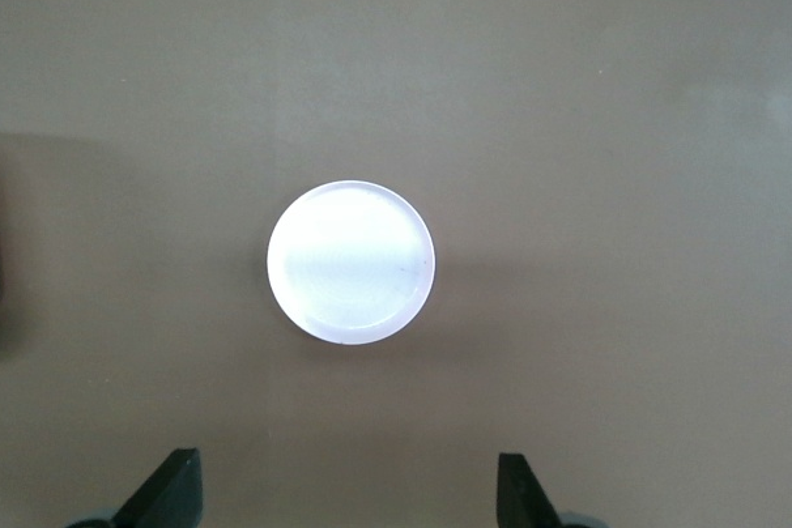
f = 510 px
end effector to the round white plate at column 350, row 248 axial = 16.5 in
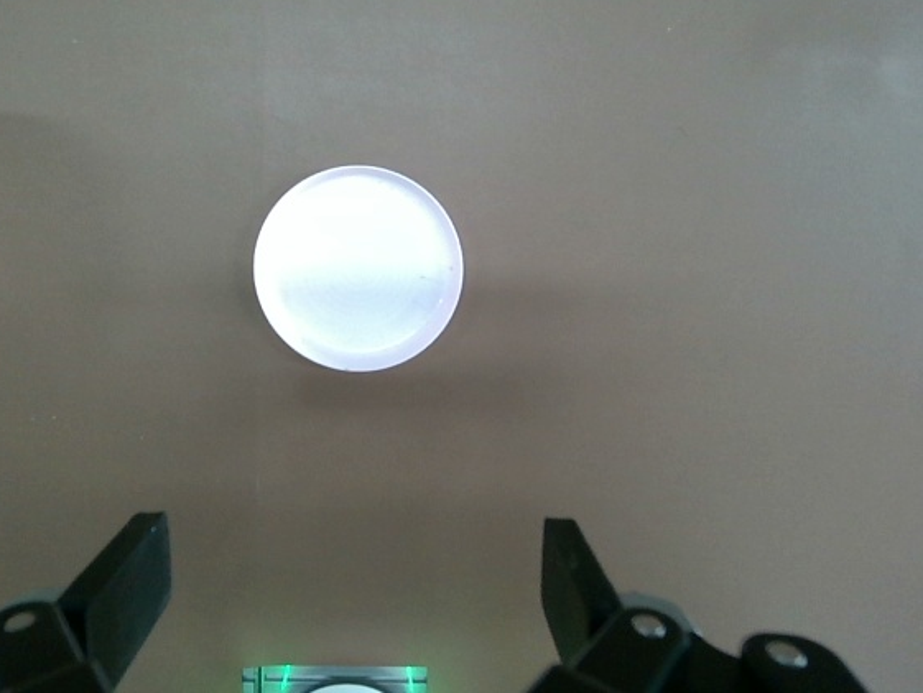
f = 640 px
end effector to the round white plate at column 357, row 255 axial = 16.7 in
